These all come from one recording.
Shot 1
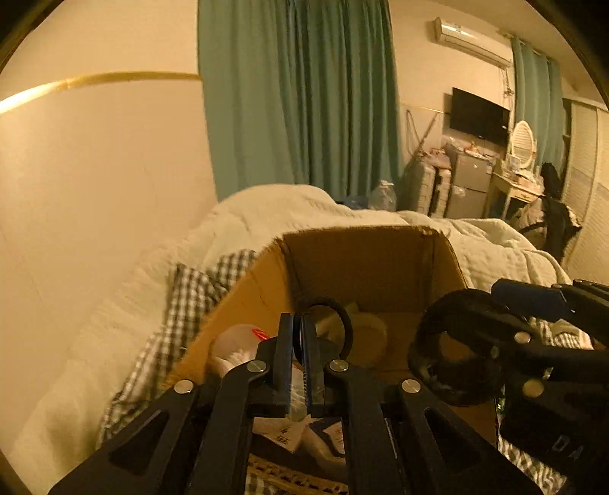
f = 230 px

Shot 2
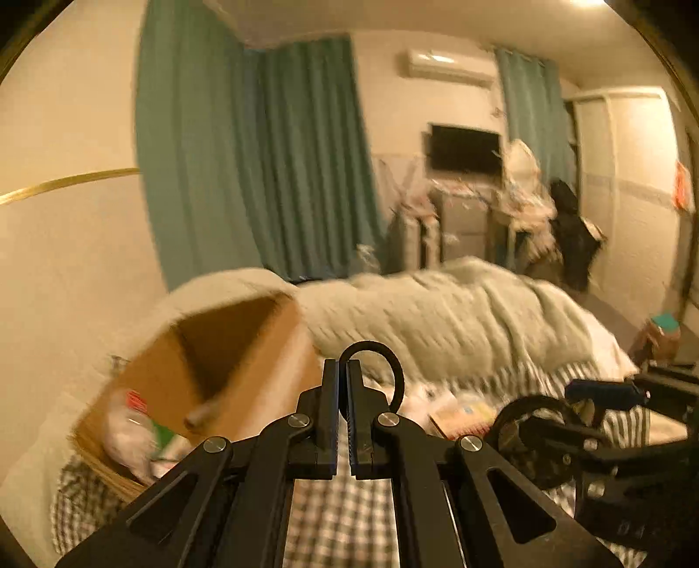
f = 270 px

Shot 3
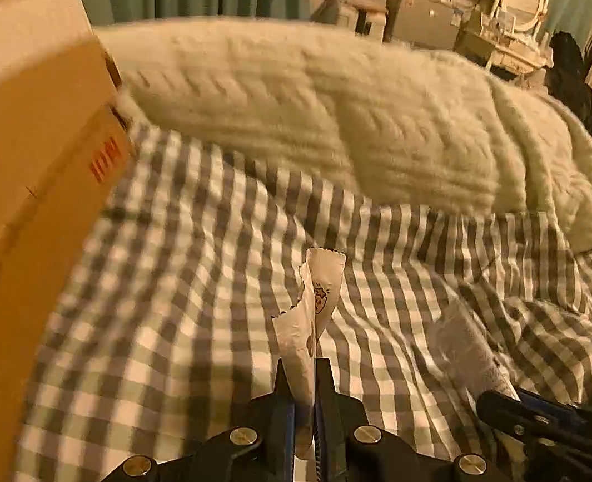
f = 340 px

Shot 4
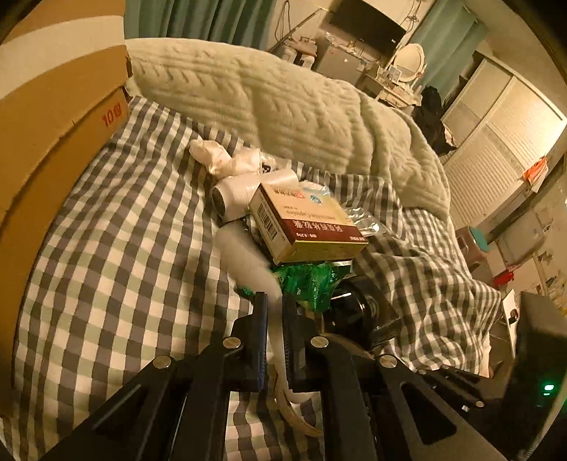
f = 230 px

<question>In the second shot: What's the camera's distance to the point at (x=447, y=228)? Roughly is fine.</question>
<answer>188 centimetres</answer>
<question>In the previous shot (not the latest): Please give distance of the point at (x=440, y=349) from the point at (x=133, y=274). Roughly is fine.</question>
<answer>21 centimetres</answer>
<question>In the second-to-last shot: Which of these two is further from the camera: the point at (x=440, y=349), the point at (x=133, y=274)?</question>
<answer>The point at (x=440, y=349)</answer>
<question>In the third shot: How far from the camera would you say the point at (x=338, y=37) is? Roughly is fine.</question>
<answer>28 centimetres</answer>
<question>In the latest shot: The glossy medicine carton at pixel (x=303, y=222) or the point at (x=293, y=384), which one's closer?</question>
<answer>The point at (x=293, y=384)</answer>
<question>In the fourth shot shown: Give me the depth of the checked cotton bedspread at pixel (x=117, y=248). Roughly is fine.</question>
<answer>12 centimetres</answer>
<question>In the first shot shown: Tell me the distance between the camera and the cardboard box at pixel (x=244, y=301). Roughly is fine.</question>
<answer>24 centimetres</answer>
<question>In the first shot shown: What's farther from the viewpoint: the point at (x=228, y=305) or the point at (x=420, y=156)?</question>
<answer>The point at (x=420, y=156)</answer>
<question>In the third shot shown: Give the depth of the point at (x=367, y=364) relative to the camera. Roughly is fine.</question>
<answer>20 centimetres</answer>
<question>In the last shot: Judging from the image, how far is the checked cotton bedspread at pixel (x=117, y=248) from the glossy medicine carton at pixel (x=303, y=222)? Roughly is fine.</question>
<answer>15 centimetres</answer>
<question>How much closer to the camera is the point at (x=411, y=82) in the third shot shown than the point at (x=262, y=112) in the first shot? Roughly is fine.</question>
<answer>92 centimetres</answer>
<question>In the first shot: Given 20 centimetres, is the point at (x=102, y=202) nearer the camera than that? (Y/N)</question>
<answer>N</answer>
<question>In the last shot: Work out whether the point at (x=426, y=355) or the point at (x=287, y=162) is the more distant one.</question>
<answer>The point at (x=287, y=162)</answer>
